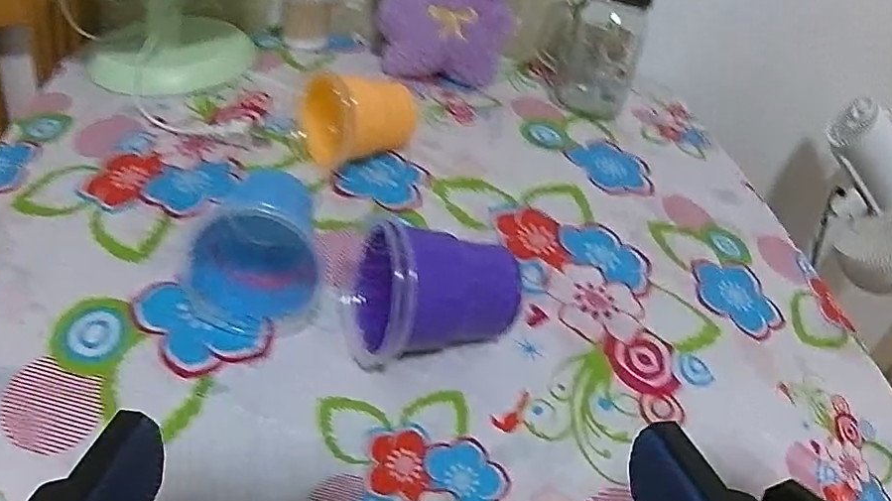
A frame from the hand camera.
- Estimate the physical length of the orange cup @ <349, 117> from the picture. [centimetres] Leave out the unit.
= 8.9
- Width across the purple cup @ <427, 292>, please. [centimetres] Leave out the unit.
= 6.0
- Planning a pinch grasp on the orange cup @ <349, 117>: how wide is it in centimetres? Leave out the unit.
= 6.1
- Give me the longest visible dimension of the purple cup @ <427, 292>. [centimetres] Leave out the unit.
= 9.1
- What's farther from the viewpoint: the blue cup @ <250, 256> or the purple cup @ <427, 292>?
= blue cup
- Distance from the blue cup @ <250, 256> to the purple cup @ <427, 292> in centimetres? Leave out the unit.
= 12.2
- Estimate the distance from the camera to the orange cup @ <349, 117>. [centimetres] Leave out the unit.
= 42.0
